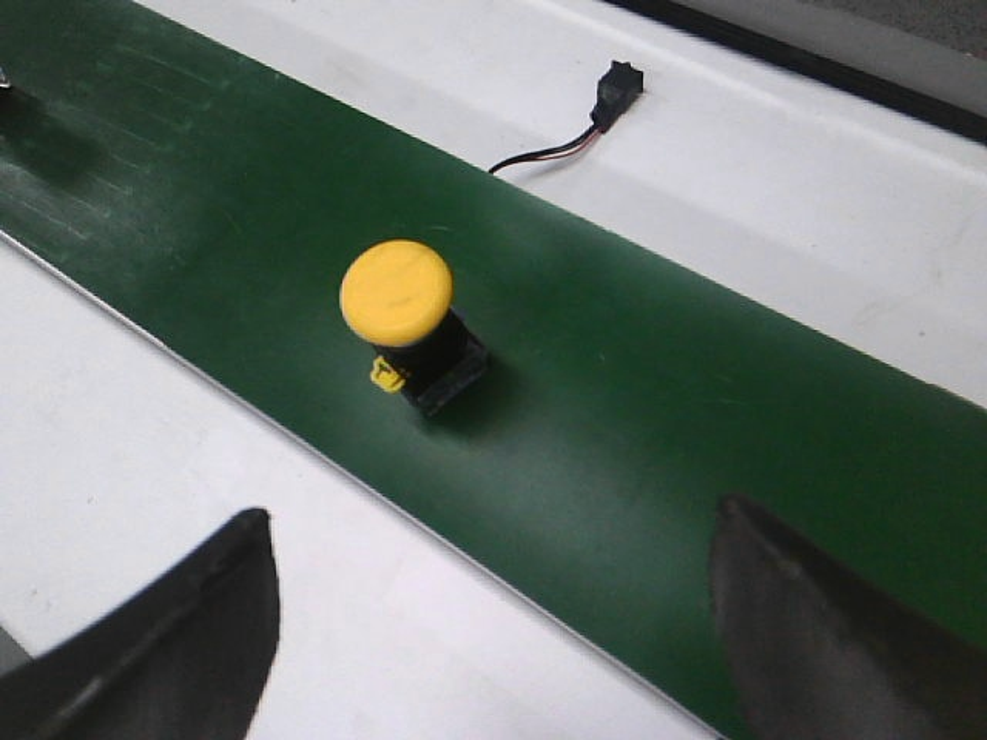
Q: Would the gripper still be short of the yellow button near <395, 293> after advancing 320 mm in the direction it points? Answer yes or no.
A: No.
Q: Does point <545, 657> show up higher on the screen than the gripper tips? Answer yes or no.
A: No.
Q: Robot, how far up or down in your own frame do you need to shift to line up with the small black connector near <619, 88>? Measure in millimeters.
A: Up 59 mm.
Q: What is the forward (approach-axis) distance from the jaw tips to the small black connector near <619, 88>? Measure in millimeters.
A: 359 mm.
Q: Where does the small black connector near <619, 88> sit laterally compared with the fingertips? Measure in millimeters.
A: Right 68 mm.
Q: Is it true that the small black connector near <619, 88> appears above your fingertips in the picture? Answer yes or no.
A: Yes.
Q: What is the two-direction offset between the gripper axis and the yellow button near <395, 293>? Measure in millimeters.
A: Left 35 mm, then up 1 mm.
